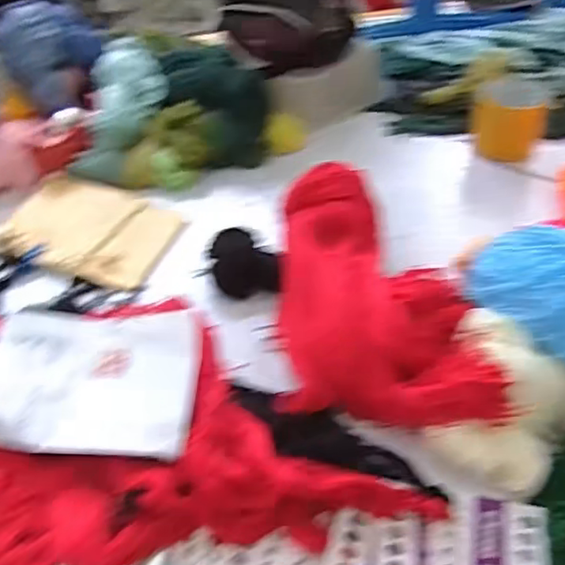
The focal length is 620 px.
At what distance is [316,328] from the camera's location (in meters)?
0.614

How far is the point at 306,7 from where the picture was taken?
2.896ft

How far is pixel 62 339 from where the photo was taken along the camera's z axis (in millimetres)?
596

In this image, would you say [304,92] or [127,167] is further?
[304,92]

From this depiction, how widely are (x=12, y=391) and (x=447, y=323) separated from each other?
0.404m

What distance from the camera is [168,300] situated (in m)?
0.656

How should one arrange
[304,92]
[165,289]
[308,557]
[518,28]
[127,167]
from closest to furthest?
1. [308,557]
2. [165,289]
3. [127,167]
4. [304,92]
5. [518,28]

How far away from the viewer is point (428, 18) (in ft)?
3.675

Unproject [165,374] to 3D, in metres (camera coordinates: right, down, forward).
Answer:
(-0.109, 0.085, 0.558)

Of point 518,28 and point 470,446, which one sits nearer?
point 470,446

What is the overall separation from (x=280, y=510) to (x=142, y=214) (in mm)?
449

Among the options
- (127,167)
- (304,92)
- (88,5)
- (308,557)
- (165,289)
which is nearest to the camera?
(308,557)

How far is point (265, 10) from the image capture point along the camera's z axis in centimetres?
89.6

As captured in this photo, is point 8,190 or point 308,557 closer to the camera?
point 308,557

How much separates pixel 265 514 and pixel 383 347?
19.0 cm

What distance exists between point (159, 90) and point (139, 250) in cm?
27.3

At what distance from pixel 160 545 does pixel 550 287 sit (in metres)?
0.391

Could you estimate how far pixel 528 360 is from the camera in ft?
1.767

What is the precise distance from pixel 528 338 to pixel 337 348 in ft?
0.548

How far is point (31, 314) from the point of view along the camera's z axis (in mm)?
616

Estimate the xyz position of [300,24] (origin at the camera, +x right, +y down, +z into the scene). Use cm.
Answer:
(2.2, -35.4, 87.8)

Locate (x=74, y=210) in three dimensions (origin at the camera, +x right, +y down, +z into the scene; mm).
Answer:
(-266, -90, 772)

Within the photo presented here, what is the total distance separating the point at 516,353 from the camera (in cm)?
54.1
